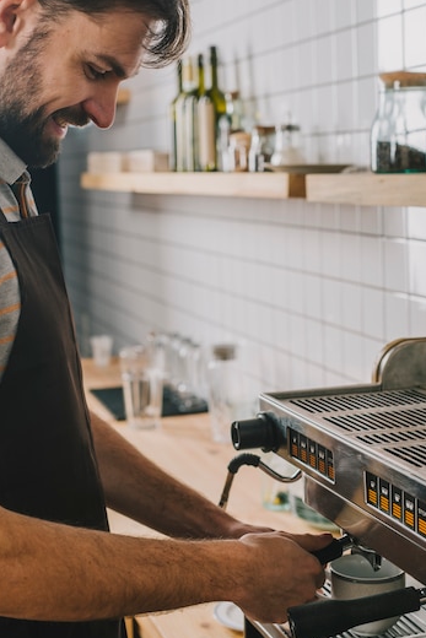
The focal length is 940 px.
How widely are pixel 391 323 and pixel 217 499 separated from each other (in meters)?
0.53

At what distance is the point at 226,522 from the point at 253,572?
0.33 metres

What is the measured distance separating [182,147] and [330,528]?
1272mm

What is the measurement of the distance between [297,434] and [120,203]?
2789 mm

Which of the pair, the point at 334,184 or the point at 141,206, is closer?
the point at 334,184

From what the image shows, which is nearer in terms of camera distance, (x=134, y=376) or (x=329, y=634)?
(x=329, y=634)

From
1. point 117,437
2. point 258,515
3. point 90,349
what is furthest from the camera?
point 90,349

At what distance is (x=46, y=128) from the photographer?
129 cm

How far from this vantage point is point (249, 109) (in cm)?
250

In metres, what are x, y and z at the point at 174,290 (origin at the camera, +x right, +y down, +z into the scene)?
(-0.13, -0.10, 3.25)

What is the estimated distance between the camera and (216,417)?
255 cm

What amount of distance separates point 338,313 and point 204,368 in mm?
797

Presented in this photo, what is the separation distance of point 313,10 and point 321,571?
1.39 meters

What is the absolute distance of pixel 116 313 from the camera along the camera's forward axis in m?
4.02

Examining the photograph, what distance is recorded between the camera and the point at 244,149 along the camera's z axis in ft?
7.21

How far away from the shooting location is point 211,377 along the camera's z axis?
257cm

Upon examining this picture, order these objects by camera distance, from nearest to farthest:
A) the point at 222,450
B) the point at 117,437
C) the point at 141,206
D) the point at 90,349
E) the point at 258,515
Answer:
the point at 117,437 < the point at 258,515 < the point at 222,450 < the point at 141,206 < the point at 90,349

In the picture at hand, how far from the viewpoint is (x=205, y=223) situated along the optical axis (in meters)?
2.90

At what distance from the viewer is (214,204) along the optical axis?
9.20 feet

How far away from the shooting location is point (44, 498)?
126 cm

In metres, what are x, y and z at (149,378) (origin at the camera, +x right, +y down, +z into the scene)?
(-0.18, 0.17, 2.68)

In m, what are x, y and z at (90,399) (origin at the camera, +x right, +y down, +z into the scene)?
(-0.41, 0.27, 3.11)
